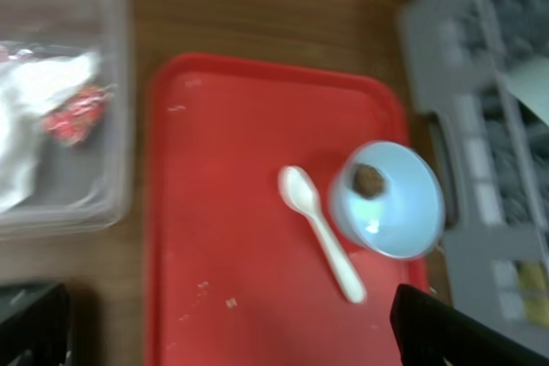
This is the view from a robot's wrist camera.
Q1. I'd like the real length of the red snack wrapper seen at (x=69, y=123), please.
A) 13.3 centimetres
B) 29.1 centimetres
C) 2.7 centimetres
D) 6.0 centimetres
A1. D

Q2. Quick check: the red snack wrapper seen at (x=69, y=123) wider than 6 centimetres?
A) No
B) Yes
A2. A

Q3. For the white spoon seen at (x=298, y=189) and the red snack wrapper seen at (x=69, y=123), whose distance to the camera is larger?
A) the white spoon
B) the red snack wrapper
A3. A

